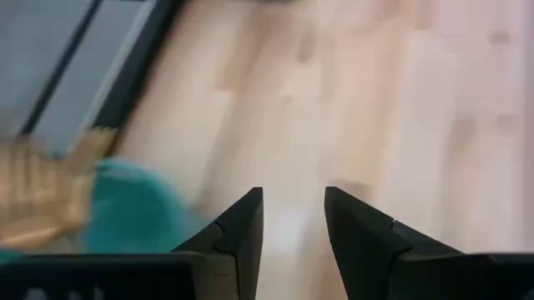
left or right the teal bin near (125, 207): left
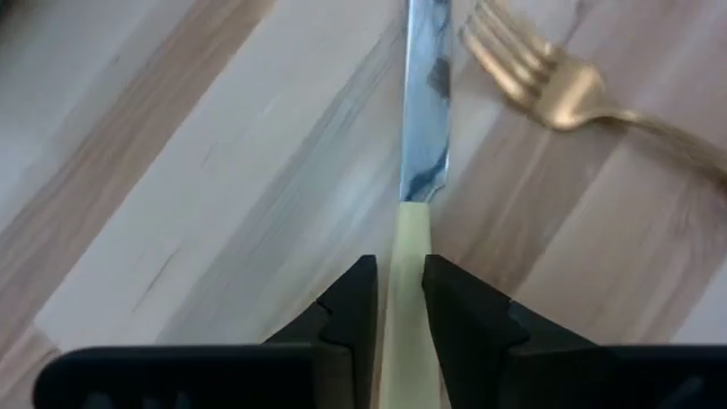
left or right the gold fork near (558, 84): right
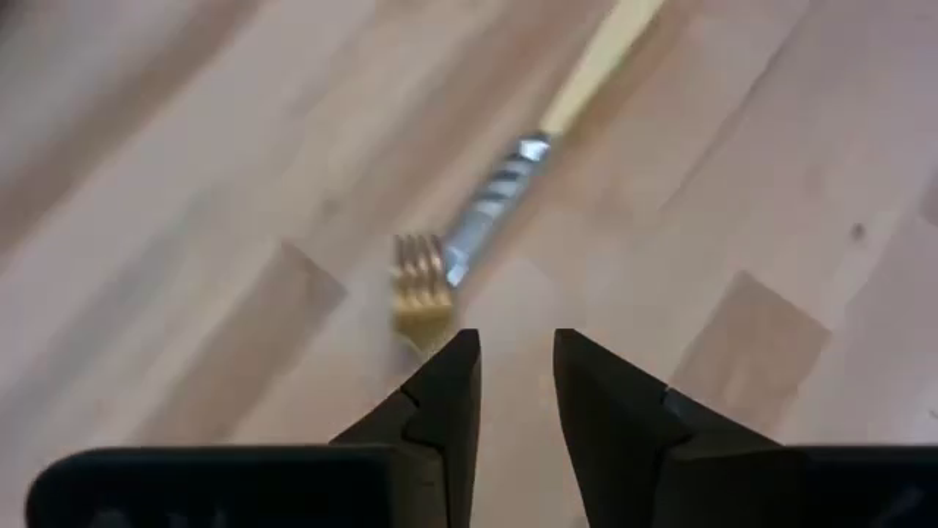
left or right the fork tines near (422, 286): left
